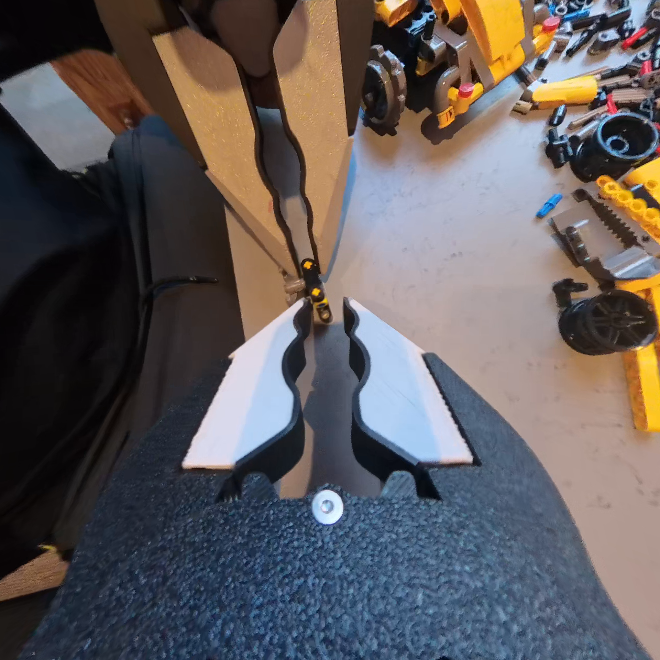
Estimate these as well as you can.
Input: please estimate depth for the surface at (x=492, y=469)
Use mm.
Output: 62 millimeters
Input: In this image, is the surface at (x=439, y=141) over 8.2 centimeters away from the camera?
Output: Yes
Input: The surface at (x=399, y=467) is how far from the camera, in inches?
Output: 2.6 inches
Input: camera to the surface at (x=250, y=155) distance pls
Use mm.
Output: 115 millimeters
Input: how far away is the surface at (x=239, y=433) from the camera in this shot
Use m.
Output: 0.069 meters
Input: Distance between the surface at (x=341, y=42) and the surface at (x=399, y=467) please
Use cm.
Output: 14.2 centimeters
